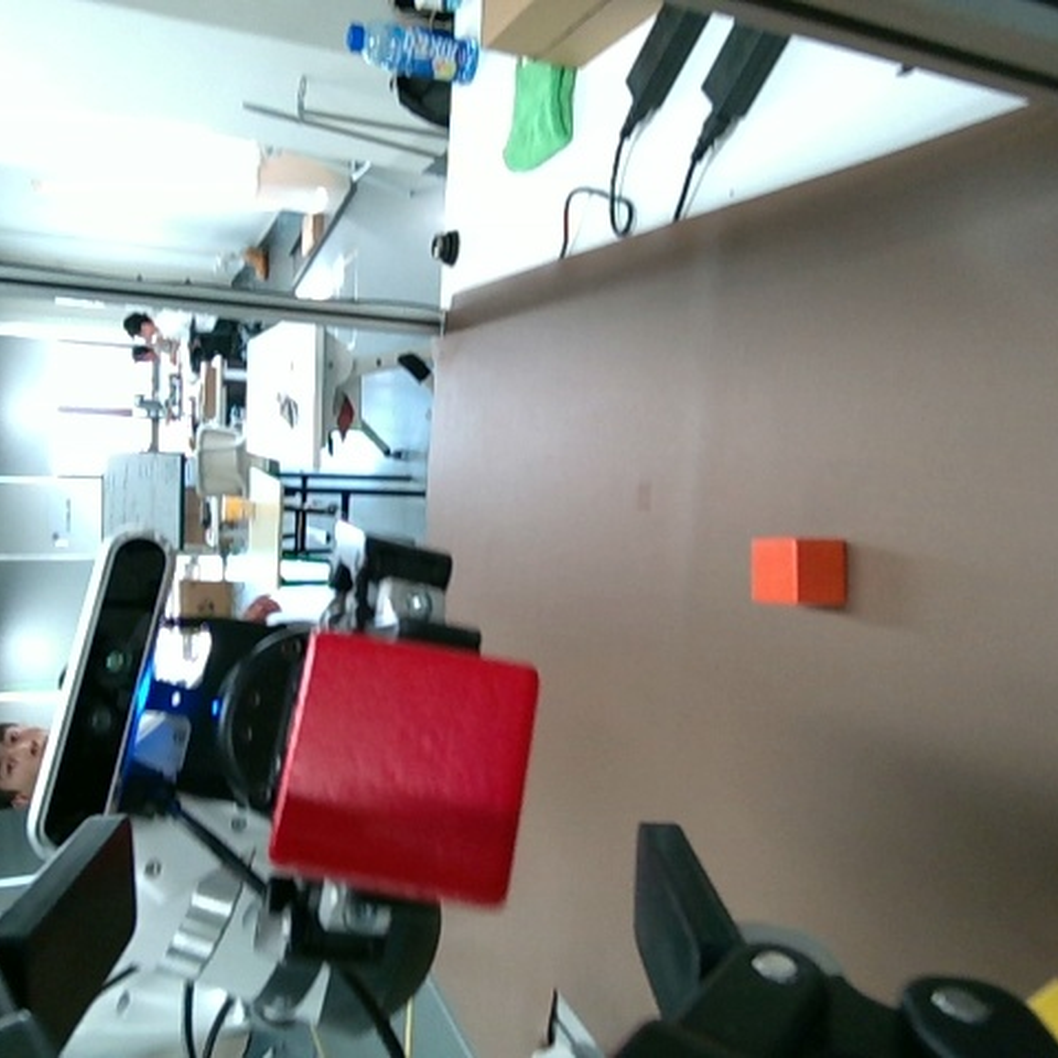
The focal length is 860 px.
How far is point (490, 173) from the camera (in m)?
1.29
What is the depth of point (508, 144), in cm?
120.5
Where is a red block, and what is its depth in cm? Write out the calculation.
Location: (408, 737)
Edges: (383, 894), (425, 646)
Size in the image = sqrt((425 - 383)**2 + (894 - 646)**2) = 252 px
Physical size ~ 5.1 cm
Depth = focal length * physical size / size in the image = 860 * 5.1 / 252 = 17.4 cm
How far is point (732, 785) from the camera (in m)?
0.76
